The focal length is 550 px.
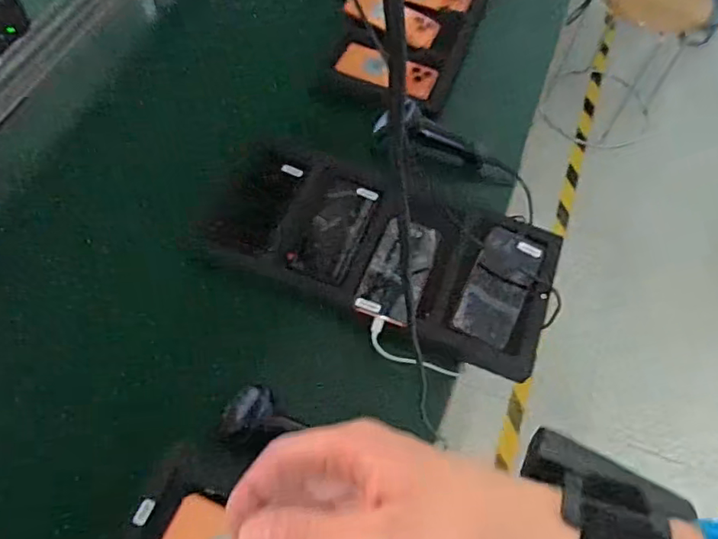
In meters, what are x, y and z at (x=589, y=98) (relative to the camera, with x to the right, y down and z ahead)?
(0.836, -0.619, 2.006)

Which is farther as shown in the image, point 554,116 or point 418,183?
point 554,116

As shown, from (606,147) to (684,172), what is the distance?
268 mm

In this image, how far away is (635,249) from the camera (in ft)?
5.91

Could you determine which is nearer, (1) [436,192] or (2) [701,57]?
(1) [436,192]

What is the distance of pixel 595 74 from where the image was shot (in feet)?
6.75

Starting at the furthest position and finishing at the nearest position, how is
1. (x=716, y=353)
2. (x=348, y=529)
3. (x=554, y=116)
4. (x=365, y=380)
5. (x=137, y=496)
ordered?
(x=554, y=116) > (x=716, y=353) > (x=365, y=380) > (x=137, y=496) > (x=348, y=529)

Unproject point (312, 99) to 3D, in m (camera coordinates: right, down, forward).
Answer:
(-0.076, -0.278, 0.898)

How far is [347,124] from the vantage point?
33.60 inches

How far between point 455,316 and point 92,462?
0.43 metres

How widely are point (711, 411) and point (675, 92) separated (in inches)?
44.56

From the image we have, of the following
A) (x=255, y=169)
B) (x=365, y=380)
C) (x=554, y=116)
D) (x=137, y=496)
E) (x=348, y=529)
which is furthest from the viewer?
(x=554, y=116)

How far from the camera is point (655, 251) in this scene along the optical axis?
1.78 metres

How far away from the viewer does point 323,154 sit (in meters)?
0.83

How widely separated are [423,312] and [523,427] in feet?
2.83

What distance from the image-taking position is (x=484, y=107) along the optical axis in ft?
2.92

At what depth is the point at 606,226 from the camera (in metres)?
1.84

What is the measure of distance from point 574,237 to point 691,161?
1.705ft

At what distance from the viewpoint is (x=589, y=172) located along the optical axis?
75.13 inches

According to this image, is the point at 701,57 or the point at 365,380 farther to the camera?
the point at 701,57

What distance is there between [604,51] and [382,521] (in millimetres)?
2236

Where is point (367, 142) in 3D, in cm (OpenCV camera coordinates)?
(1.3, -19.2, 83.2)

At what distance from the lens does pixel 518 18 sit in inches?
40.05
